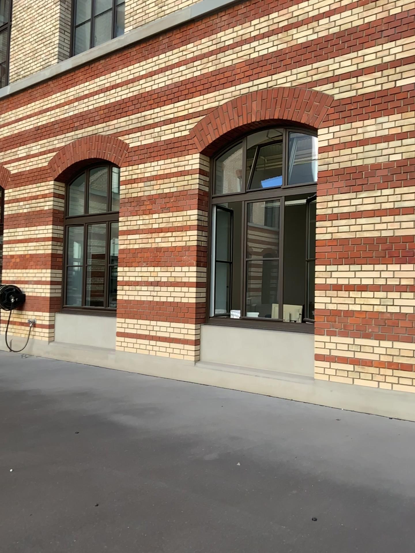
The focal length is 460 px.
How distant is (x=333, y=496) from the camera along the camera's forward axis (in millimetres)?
2963

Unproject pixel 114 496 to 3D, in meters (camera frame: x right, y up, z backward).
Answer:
(-0.60, -1.42, -2.95)

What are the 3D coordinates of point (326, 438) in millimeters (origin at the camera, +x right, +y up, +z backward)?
(1023, -1419, -3998)

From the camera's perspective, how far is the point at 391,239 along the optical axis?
468cm

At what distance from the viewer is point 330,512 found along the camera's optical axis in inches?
109

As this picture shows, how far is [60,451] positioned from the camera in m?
3.68

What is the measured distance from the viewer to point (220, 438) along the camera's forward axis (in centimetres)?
402

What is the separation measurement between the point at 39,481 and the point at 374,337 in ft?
11.2

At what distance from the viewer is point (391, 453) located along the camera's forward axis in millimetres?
3654

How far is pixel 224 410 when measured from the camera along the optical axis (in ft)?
15.9

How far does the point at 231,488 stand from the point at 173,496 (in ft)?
1.32

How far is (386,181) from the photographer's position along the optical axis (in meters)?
4.76

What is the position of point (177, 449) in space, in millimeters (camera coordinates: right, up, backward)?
(-254, -1423, -3760)

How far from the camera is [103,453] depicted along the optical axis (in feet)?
12.0
